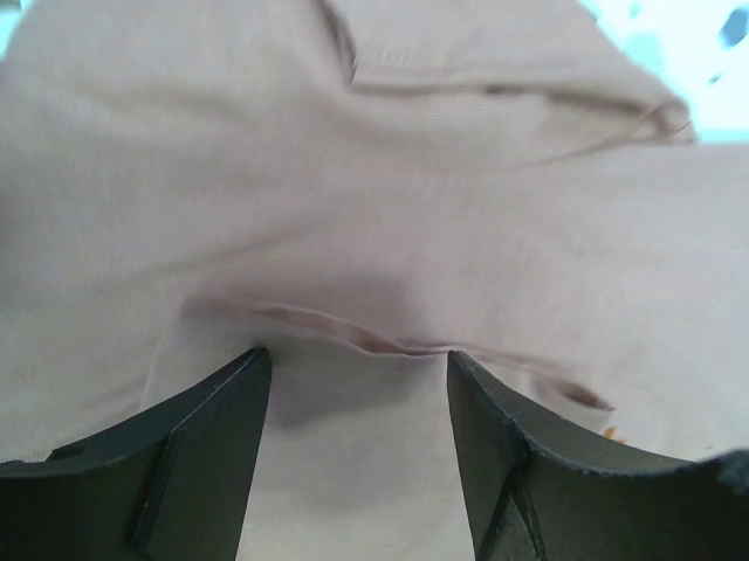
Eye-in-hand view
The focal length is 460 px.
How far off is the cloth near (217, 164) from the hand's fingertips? 78 millimetres
